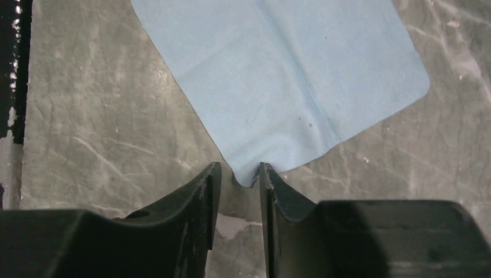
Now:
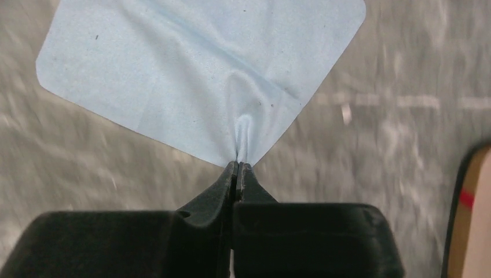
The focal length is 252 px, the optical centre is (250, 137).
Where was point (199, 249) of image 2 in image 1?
on the gripper
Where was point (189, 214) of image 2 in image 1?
on the gripper
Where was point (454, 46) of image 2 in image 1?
out of view
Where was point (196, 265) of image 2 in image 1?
on the gripper
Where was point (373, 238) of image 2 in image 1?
on the gripper
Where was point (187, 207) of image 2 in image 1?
on the gripper
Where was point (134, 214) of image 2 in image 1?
on the gripper
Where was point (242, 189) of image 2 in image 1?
on the gripper
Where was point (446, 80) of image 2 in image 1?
out of view
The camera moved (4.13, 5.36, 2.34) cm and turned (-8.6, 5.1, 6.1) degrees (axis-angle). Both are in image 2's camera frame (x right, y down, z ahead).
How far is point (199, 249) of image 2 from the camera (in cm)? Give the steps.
Match in image 1: it moves with the camera, so can't triangulate
Depth by eye ≈ 4.9 cm
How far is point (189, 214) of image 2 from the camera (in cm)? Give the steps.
Match in image 1: it moves with the camera, so can't triangulate
Depth by eye ≈ 7.1 cm
